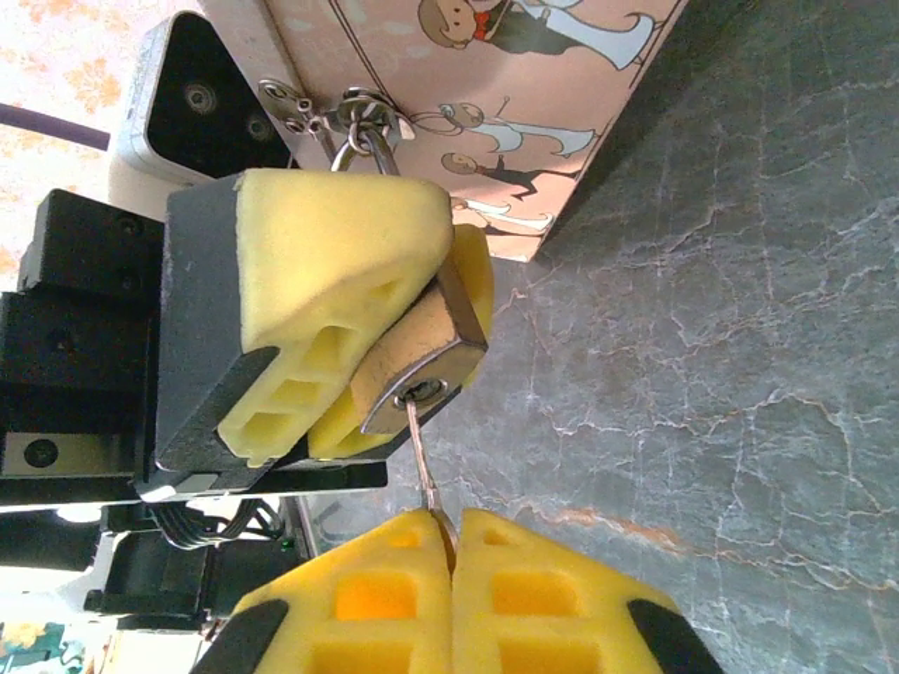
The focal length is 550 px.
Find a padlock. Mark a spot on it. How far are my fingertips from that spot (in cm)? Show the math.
Where the fingertips would meet: at (457, 538), depth ≈ 9.3 cm
Padlock: at (422, 344), depth ≈ 9.2 cm
Forward = object depth − fingertip depth = 9.2 − 9.3 = -0.1 cm
Right of the fingertips ≈ -0.6 cm
Down from the fingertips ≈ -3.3 cm
Distance = √(forward² + right² + down²) = √((-0.1)² + (-0.6)² + (-3.3)²) = 3.4 cm
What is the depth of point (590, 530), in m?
0.178
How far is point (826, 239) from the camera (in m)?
0.130
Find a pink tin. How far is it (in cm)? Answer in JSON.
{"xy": [562, 84], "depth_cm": 11.1}
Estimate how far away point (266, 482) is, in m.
0.134
